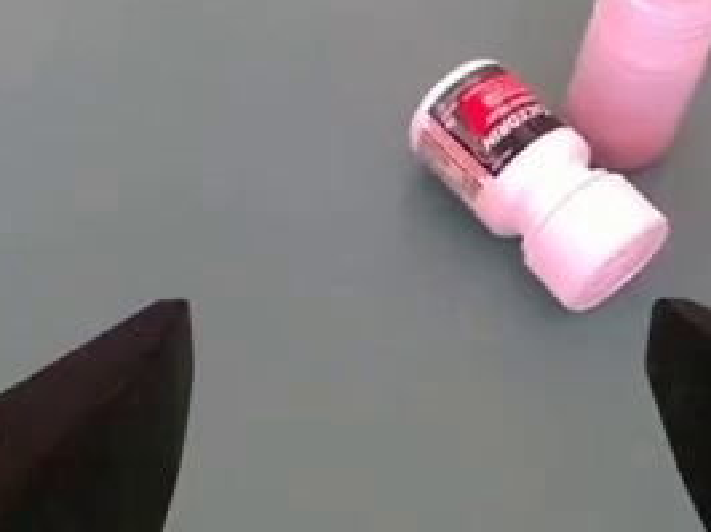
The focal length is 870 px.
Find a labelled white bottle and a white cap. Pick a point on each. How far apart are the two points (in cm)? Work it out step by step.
Labelled white bottle: at (501, 151), depth ≈ 22.1 cm
White cap: at (594, 241), depth ≈ 20.8 cm
Offset in the image plane ≈ 3.0 cm
Depth offset = 22.1 - 20.8 = 1.3 cm
Distance = sqrt(offset in the image plane^2 + depth offset^2) = sqrt(3.0^2 + 1.3^2) = 3.3 cm
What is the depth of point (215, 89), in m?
0.277
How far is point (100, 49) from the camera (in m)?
0.287
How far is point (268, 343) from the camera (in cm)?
22.4
